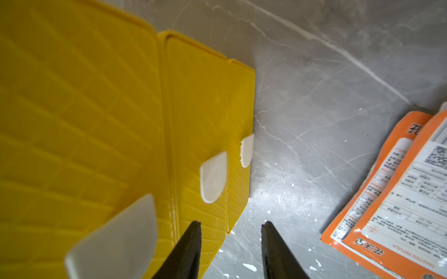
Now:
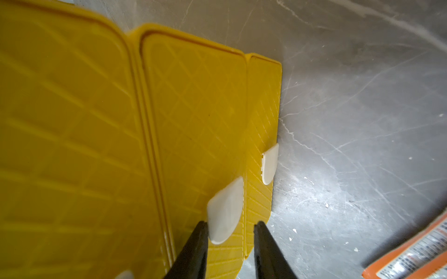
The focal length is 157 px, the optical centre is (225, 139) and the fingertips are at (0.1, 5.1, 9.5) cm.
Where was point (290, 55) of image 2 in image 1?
[261, 65]
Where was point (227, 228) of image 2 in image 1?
[214, 191]
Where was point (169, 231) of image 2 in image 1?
[174, 181]
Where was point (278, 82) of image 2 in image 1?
[252, 84]
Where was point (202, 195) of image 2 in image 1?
[196, 162]
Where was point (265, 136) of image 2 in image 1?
[243, 127]
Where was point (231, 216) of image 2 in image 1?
[217, 181]
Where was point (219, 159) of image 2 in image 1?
[208, 135]
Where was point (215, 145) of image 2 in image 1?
[206, 124]
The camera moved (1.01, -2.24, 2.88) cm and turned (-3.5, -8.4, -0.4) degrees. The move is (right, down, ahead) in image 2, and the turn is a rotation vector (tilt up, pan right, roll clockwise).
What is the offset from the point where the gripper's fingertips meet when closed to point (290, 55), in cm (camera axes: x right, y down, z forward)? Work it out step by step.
Match in image 1: (261, 65)
Lens distortion: small
Without the rotation = (261, 65) rotated by (3.5, 8.4, 0.4) degrees = (289, 49)
Parallax in y = 49 - 55 = -6 px, too small to triangulate
Depth ≈ 16.0 cm
Right of the camera ≈ 6.6 cm
Down from the camera ≈ -8.0 cm
From the fingertips = (right, down, depth) - fingertips = (6.6, -8.0, 16.0) - (0.1, 5.1, 9.5) = (6.5, -13.1, 6.5) cm
Between the fingers? no
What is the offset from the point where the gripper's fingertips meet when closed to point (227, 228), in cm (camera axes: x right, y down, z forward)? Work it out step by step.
Match in image 1: (214, 191)
Lens distortion: small
Without the rotation = (214, 191) rotated by (3.5, 8.4, 0.4) degrees = (237, 181)
Parallax in y = 181 - 228 = -47 px
Pixels from centre = 181 - 139 = 42 px
Depth = (focal length × move down - pixels from centre × move ahead) / parallax = (157 × (-2.24) - 42 × 2.88) / (-47) = (-351.68 - 120.96) / (-47) = -472.64 / (-47) = 10.1 cm
Right of the camera ≈ 0.1 cm
Down from the camera ≈ 5.3 cm
From the fingertips = (right, down, depth) - fingertips = (0.1, 5.3, 10.1) - (0.1, 5.1, 9.5) = (0.0, 0.2, 0.6) cm
Between the fingers? yes
